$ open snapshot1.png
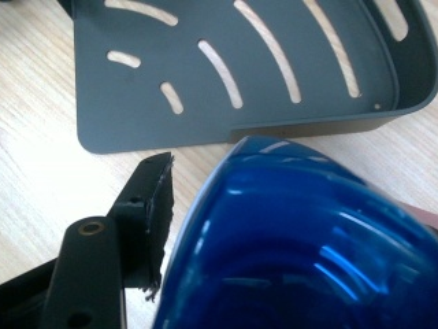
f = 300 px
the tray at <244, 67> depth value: 21 cm
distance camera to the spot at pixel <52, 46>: 21 cm
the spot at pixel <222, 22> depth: 21 cm
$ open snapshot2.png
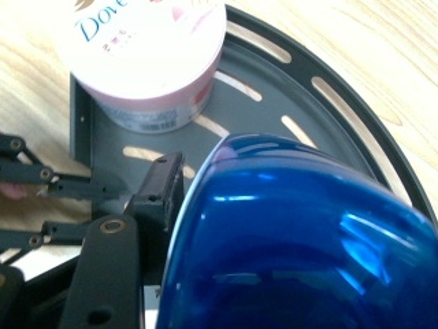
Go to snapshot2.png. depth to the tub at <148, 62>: 16 cm
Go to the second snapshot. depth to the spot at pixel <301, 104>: 24 cm
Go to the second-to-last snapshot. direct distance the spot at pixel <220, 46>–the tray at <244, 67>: 2 cm
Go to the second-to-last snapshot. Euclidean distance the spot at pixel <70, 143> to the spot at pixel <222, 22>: 14 cm
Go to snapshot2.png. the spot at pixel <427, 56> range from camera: 26 cm
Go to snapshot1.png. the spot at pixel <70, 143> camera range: 20 cm
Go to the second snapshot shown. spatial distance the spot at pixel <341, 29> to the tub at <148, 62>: 18 cm
